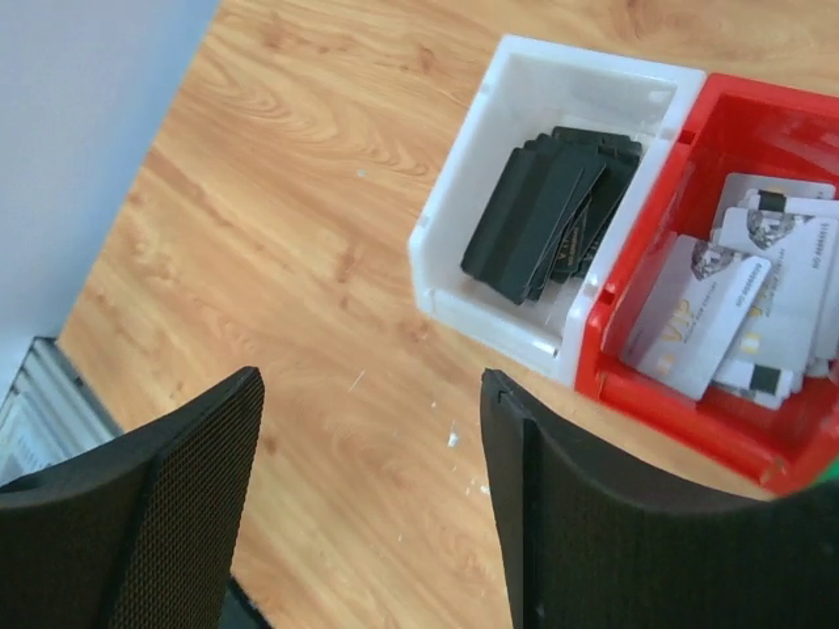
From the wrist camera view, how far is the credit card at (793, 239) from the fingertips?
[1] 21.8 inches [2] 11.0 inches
2
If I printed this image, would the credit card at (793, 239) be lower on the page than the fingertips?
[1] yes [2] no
2
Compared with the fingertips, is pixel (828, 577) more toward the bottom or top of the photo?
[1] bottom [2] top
1
